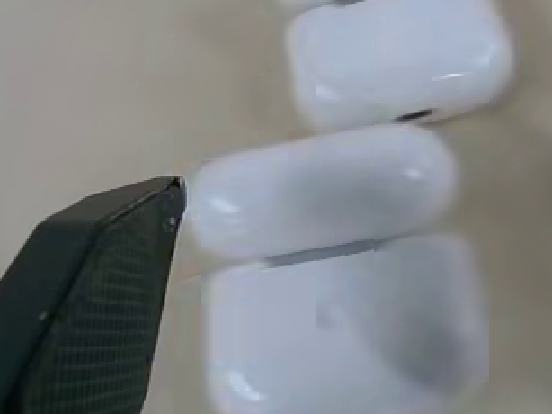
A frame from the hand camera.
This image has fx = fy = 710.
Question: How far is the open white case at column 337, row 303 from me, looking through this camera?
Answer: ~127 mm

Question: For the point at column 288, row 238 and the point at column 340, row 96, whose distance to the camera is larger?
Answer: the point at column 340, row 96

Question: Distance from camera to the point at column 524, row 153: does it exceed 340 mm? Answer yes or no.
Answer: no

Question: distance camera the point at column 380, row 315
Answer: ~122 mm

